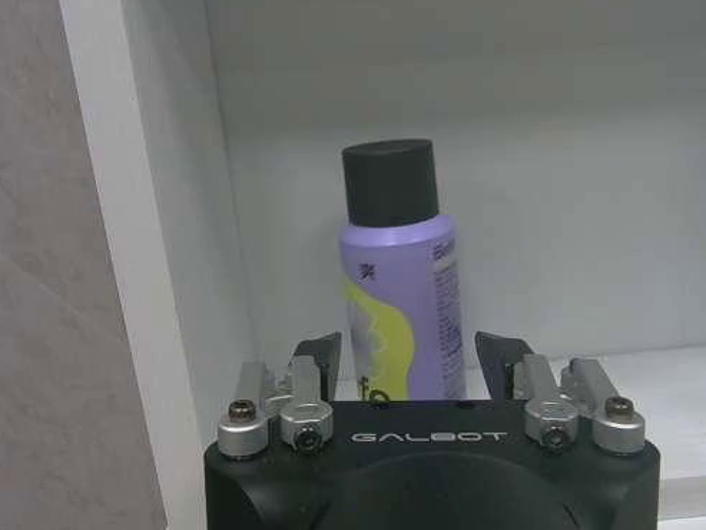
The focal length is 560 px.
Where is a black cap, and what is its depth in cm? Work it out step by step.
Location: (390, 179)
Opposite edges: (347, 188), (433, 179)
Apparent span = √((433 − 347)² + (188 − 179)²) = 86 px
True span ≈ 3.2 cm
Distance from the camera = focal length × true span / apparent span = 560 × 3.2 / 86 = 20.8 cm
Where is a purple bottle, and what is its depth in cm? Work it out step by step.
Location: (397, 239)
Opposite edges: (345, 275), (455, 267)
Apparent span = √((455 − 345)² + (275 − 267)²) = 110 px
True span ≈ 4.1 cm
Distance from the camera = focal length × true span / apparent span = 560 × 4.1 / 110 = 20.9 cm
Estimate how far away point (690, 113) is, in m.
0.258
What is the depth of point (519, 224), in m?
0.267
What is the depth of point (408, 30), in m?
0.247
